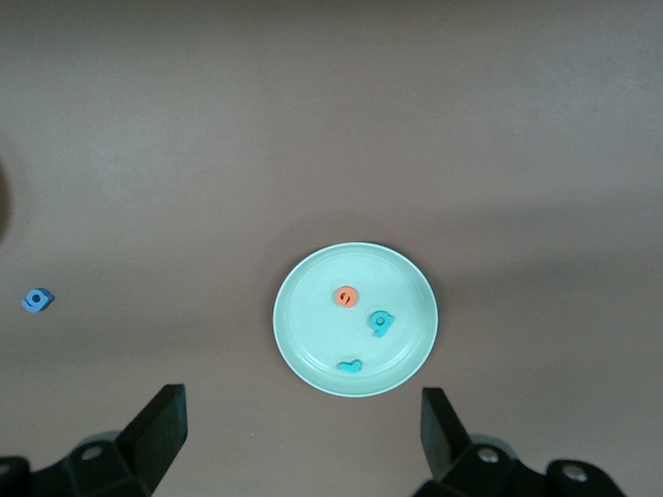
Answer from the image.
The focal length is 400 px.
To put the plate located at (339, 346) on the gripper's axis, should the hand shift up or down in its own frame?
down
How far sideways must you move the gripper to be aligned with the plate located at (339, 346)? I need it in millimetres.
20 mm right
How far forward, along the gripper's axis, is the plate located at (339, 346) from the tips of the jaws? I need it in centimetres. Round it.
34 cm
